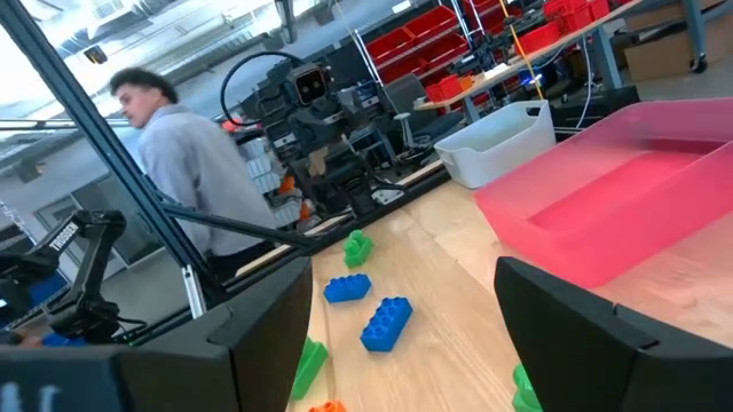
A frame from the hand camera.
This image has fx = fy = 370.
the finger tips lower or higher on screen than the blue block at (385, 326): Higher.
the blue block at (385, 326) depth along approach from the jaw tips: 0.220m.
